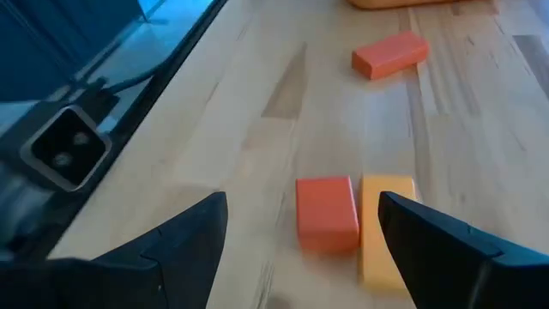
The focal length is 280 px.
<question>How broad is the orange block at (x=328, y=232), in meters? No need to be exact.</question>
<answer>0.03m</answer>
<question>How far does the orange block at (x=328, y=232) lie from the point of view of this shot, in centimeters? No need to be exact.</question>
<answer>13cm</answer>
